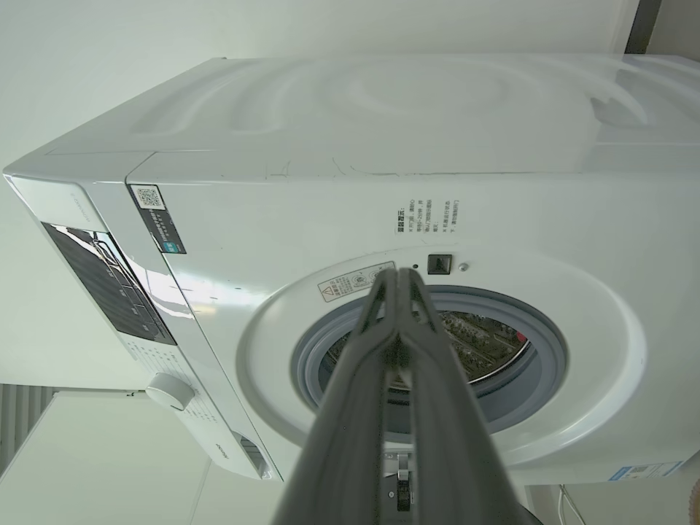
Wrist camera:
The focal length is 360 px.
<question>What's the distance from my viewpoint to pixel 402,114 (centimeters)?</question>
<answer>I'd estimate 36.1 cm.</answer>
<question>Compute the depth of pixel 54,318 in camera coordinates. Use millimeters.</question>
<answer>Its depth is about 1234 mm.</answer>
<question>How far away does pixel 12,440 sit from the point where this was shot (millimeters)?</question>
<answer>That's 1442 mm.</answer>
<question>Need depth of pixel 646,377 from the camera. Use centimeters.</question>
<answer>About 38.0 cm.</answer>
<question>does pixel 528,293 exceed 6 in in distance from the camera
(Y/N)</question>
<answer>Y</answer>
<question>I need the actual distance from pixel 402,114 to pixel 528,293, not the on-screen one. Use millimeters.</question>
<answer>The distance is about 221 mm.</answer>
